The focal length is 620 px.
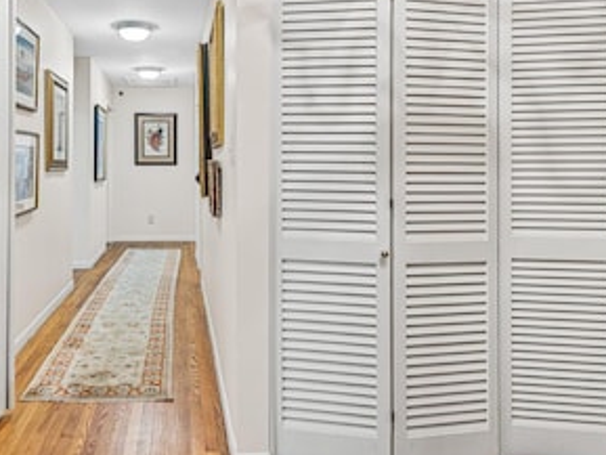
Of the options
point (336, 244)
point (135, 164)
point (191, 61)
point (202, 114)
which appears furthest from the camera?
point (135, 164)

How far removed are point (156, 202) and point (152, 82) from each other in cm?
175

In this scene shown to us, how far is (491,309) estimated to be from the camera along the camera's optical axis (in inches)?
102

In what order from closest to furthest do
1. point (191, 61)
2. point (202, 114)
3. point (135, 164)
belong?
point (202, 114) < point (191, 61) < point (135, 164)

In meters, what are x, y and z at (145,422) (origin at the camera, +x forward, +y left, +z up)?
(2.83, 0.73, -0.88)

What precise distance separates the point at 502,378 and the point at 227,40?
175 cm

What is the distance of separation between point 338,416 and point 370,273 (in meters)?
0.55

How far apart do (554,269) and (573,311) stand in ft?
0.56

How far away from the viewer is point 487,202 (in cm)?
254

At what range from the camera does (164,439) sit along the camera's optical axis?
106 inches

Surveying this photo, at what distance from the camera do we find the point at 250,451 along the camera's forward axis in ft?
8.00

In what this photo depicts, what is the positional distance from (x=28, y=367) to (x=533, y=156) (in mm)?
2830

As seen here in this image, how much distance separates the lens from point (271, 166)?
238 centimetres

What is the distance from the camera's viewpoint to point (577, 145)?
2.56 metres

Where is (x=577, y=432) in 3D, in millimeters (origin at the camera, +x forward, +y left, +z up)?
(2655, -1001, -760)

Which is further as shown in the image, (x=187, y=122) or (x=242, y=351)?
(x=187, y=122)

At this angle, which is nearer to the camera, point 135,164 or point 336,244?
point 336,244

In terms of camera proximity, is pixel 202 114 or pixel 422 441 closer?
pixel 422 441

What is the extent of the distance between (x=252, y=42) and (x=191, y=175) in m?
6.87

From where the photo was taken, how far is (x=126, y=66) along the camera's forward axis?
733 centimetres

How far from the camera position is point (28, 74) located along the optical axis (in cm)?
375

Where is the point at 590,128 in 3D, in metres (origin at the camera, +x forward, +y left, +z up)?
(2.55, -1.05, 0.38)

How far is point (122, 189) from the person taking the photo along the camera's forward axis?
887cm
